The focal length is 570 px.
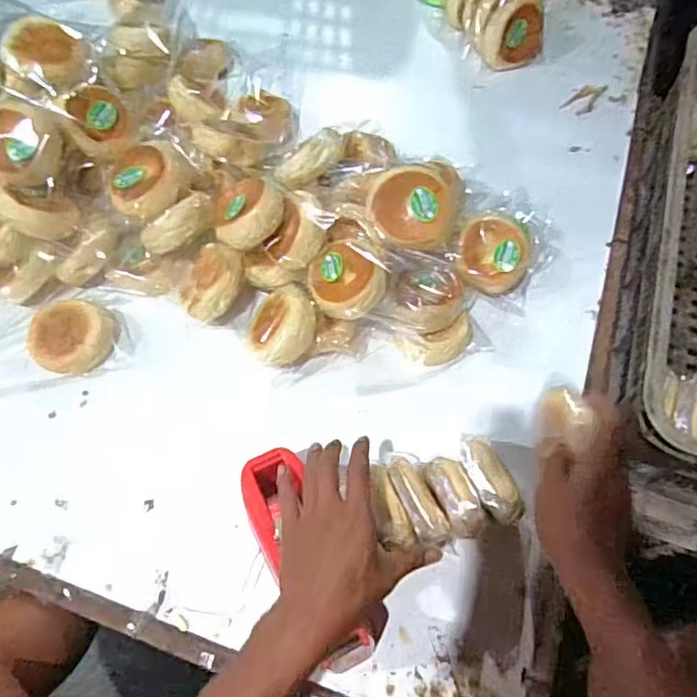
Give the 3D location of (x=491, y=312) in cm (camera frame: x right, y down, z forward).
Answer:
(17.4, -4.4, 69.8)

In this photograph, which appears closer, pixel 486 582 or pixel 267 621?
pixel 267 621

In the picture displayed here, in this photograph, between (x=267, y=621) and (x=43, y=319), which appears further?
(x=43, y=319)

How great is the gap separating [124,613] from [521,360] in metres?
0.50

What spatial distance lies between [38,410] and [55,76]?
0.42m

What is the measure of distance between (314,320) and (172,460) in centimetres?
22.3

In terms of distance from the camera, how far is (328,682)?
0.54 meters

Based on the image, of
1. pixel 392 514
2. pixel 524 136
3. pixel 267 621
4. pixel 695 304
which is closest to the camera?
pixel 267 621

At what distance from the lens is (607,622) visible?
415 millimetres

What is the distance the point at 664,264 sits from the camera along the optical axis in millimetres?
591

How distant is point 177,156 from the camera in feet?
2.31

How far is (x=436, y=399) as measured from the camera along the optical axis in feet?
2.14

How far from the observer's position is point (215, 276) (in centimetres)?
65.7

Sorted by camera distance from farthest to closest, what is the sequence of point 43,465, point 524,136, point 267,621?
1. point 524,136
2. point 43,465
3. point 267,621

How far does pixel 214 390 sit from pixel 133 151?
1.108ft

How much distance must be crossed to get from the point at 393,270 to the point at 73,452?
1.350 feet

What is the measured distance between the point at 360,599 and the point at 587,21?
3.356ft

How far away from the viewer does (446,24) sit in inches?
38.20

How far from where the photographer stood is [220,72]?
2.821 feet

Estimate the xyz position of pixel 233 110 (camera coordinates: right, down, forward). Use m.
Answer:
(-0.162, -0.335, 0.805)

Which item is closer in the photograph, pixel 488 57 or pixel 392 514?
pixel 392 514

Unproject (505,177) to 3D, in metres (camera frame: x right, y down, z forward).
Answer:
(0.229, -0.249, 0.838)

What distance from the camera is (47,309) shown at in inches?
26.12
